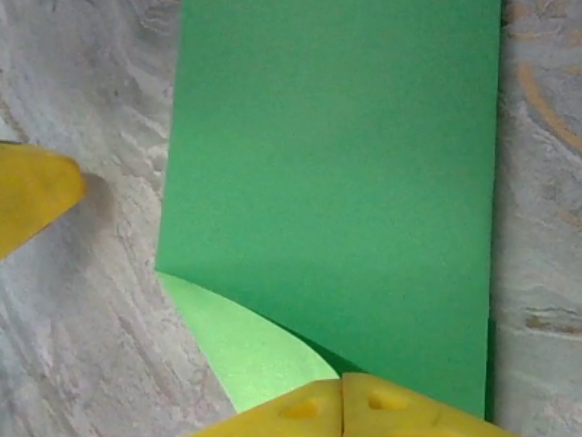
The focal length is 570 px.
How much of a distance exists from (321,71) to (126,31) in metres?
0.104

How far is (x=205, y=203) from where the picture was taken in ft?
0.589

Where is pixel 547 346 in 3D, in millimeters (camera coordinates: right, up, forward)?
(50, -25, 108)

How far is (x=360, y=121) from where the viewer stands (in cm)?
13.4

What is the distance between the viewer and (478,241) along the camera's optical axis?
0.115m

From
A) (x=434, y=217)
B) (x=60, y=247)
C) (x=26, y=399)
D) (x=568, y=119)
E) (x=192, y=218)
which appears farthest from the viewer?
(x=26, y=399)

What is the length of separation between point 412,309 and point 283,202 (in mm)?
47

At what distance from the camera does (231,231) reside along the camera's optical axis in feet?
0.559

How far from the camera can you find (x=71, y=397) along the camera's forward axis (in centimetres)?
27.6

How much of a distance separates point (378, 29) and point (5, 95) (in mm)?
250

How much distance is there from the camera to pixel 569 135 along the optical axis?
0.101 meters

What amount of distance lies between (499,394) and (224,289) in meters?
0.087

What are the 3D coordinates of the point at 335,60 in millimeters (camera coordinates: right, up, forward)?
(11, 39, 138)

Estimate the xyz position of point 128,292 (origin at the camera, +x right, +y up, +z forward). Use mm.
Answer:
(-63, -29, 228)

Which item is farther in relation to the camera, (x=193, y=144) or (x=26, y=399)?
(x=26, y=399)

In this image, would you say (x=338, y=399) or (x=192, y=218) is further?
(x=192, y=218)

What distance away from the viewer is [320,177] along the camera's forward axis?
144 millimetres

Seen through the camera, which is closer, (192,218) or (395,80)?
(395,80)

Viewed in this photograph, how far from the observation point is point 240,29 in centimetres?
16.4

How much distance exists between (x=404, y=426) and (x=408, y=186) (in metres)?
0.063

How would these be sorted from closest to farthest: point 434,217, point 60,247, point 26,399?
point 434,217
point 60,247
point 26,399

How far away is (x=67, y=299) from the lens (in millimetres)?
271
